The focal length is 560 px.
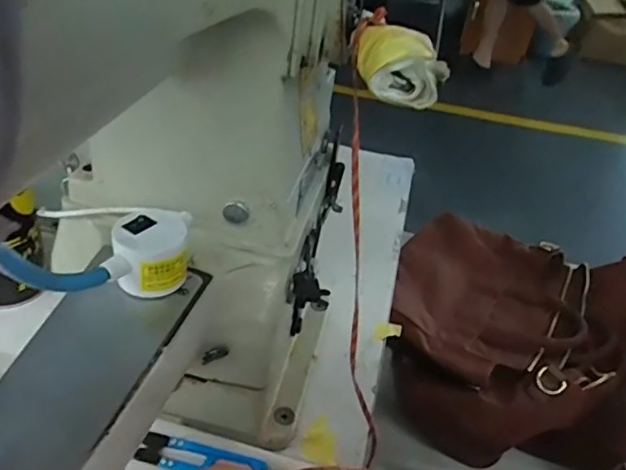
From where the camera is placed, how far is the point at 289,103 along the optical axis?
0.295 meters

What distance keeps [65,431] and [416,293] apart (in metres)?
0.556

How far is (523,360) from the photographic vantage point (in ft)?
2.134

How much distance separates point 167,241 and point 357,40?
0.139 m

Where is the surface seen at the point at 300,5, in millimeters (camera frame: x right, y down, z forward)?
(-6, -101, 248)

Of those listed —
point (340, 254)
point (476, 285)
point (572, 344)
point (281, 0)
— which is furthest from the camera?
point (476, 285)

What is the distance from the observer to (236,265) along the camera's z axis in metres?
0.326

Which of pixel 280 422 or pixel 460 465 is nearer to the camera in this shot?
pixel 280 422

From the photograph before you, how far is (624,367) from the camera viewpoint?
2.143 feet

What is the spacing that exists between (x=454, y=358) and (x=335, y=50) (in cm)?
44.4

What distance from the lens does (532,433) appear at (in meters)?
0.600

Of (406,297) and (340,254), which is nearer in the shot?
(340,254)

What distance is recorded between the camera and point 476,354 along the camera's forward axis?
0.652 meters

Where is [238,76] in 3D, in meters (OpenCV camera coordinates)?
(-0.036, -0.077, 0.274)

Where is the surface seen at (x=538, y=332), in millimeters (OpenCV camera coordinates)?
(277, 120, 689)

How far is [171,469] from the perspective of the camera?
0.352m

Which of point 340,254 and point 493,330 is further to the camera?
point 493,330

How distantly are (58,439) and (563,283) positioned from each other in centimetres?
69.8

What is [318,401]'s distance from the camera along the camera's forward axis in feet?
1.487

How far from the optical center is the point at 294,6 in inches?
9.72

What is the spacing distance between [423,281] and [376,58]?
0.524 meters

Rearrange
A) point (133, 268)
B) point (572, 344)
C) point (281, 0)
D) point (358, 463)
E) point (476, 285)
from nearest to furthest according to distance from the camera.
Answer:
point (281, 0)
point (133, 268)
point (358, 463)
point (572, 344)
point (476, 285)

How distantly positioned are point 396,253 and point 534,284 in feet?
0.915
